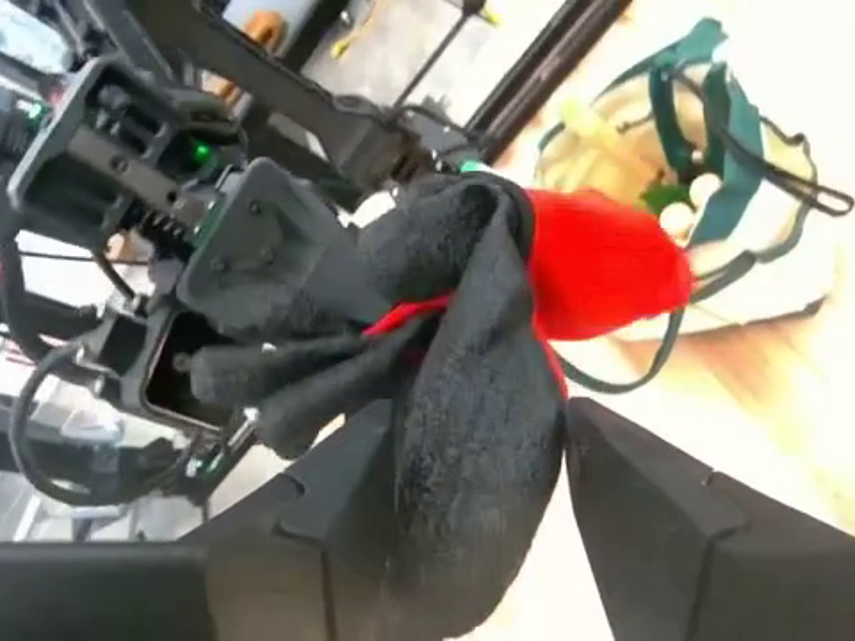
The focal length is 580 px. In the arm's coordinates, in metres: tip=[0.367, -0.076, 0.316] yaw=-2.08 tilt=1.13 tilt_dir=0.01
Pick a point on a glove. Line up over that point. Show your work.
Glove: at (467, 467)
Going straight down, the gripper lands at: (483, 421)
Error right in the picture ≈ 0.001 m
Error up in the picture ≈ -0.011 m
Picture right, in the arm's axes = (cos(yaw), sin(yaw)) = (cos(-2.08), sin(-2.08)) = (-0.487, -0.873)
Picture up, in the arm's axes = (-sin(yaw), cos(yaw)) = (0.873, -0.487)
Move = error right * picture right + error up * picture up = 0.001 * (-0.487, -0.873) + (-0.011) * (0.873, -0.487) = (-0.010, 0.004) m
Goal = tip + move = (0.367, -0.076) + (-0.010, 0.004) = (0.357, -0.072) m
Length of the move = sqrt((-0.010)^2 + 0.004^2) = 0.011 m
Already lined up (within 0.02 m)? 0.011 < 0.02, so yes
